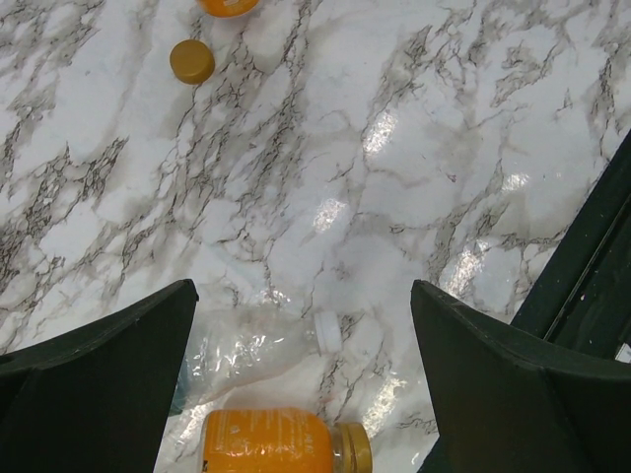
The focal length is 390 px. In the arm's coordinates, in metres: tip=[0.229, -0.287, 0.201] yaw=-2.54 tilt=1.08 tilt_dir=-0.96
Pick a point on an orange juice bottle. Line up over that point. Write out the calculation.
Orange juice bottle: pixel (272, 440)
Spot straight below the gripper: (316, 307)
Error right in the image: about -0.029 m
Error up in the image: about -0.092 m
Image right, in the arm's axes = (cos(yaw), sin(yaw)) = (cos(-2.54), sin(-2.54)) = (-0.824, -0.566)
Image up, in the arm's axes = (-sin(yaw), cos(yaw)) = (0.566, -0.824)
Move = error right * image right + error up * image up = -0.029 * (-0.824, -0.566) + (-0.092) * (0.566, -0.824) = (-0.028, 0.092) m
Target = tip + move = (0.229, -0.287) + (-0.028, 0.092) = (0.201, -0.195) m
Length of the move = sqrt((-0.028)^2 + 0.092^2) = 0.096 m
Lined up already (within 0.02 m)? 0.096 >= 0.02, so no
